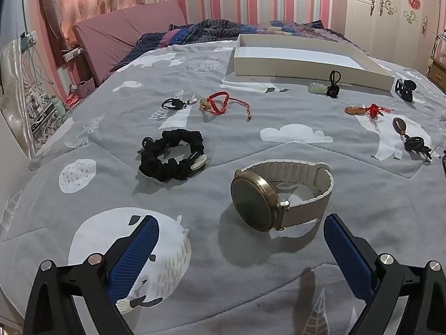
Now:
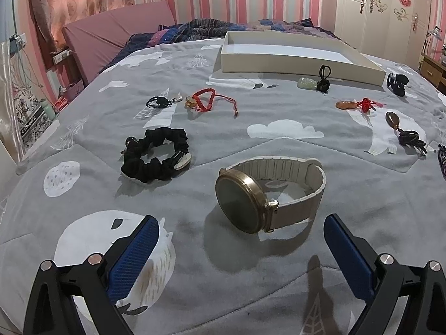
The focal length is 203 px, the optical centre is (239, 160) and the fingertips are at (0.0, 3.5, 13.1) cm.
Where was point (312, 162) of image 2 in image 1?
[321, 166]
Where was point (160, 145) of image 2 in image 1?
[176, 146]
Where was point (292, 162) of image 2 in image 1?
[302, 165]
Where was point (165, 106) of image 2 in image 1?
[180, 108]
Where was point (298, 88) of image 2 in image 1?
[308, 93]
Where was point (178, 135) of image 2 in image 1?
[194, 136]
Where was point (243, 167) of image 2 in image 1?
[256, 169]
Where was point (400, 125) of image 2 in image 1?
[407, 131]
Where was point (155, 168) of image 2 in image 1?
[173, 168]
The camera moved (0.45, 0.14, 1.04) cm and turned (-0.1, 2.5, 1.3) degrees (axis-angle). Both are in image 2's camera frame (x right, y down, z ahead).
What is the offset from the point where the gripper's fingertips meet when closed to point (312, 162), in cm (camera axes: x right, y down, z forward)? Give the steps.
Match in image 1: (321, 166)
Lens distortion: small
With the camera's turn undone = (321, 166) rotated by (0.1, -2.5, -1.3) degrees = (311, 164)
Disparity in y = 164 - 162 = 2 px, too small to triangulate
Depth ≈ 14.6 cm
Right of the camera ≈ 5.5 cm
Down from the camera ≈ 0.2 cm
Offset = (right, down, depth) - fingertips = (5.5, 0.2, 14.6) - (0.0, 3.5, 13.1) = (5.5, -3.3, 1.5) cm
Between the fingers? no
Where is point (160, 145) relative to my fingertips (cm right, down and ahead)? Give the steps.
Match in image 1: (176, 146)
Lens distortion: small
With the camera's turn undone = (176, 146) rotated by (0.1, -2.5, -1.3) degrees = (166, 147)
Disparity in x = 166 - 160 = 6 px, too small to triangulate
Depth ≈ 19.3 cm
Right of the camera ≈ -8.0 cm
Down from the camera ≈ -1.5 cm
Offset = (right, down, depth) - fingertips = (-8.0, -1.5, 19.3) - (0.0, 3.5, 13.1) = (-8.0, -5.0, 6.2) cm
Between the fingers? no
